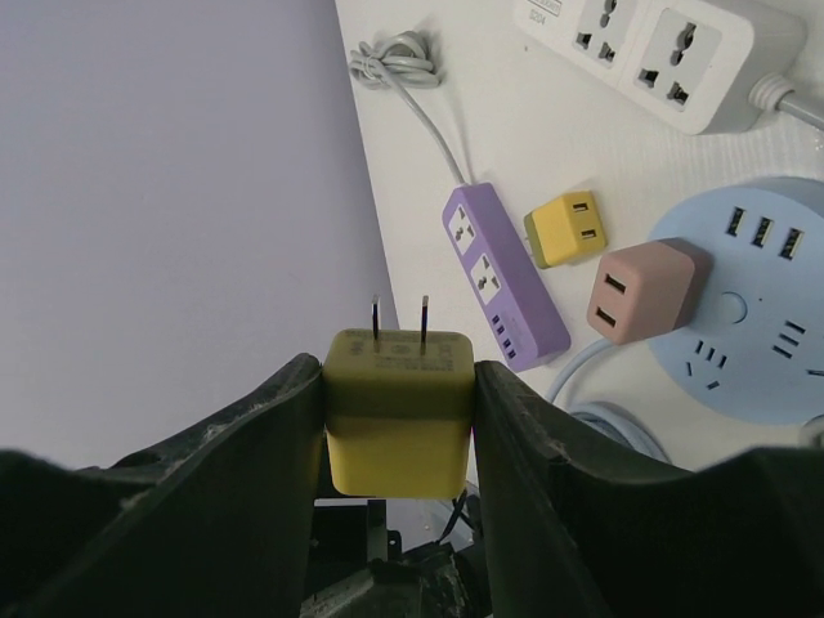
From the camera's view, the space between the yellow charger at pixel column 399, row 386 and the round blue socket hub lies on which side of the yellow charger, right or left?
(A) right
(B) left
A
To swap the round blue socket hub and the yellow charger, which way should someone at the camera slide the yellow charger, left or right?
(A) right
(B) left
A
If the yellow charger and the round blue socket hub swapped places, would the yellow charger end up closer to the camera than it is now?
(A) no
(B) yes
A
Compared with the yellow charger, does the round blue socket hub need the focus ring turned more toward infinity?
(A) yes
(B) no
A
